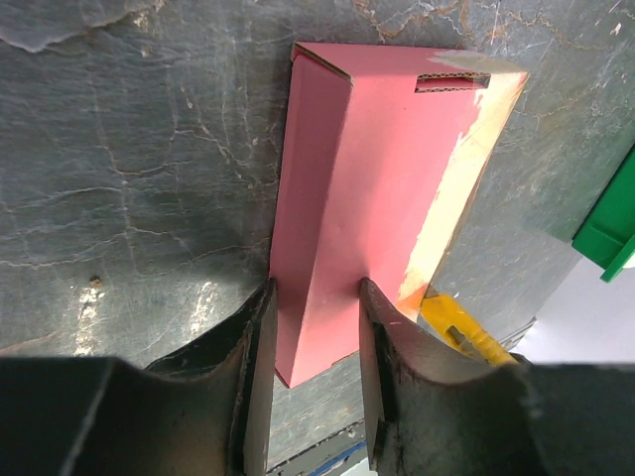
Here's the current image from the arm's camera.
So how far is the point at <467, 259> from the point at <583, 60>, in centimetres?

14.0 cm.

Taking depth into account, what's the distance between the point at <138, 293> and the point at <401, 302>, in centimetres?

11.2 cm.

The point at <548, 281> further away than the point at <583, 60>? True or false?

True.

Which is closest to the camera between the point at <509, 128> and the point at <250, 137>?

The point at <250, 137>.

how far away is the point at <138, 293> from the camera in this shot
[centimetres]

11.7 cm.

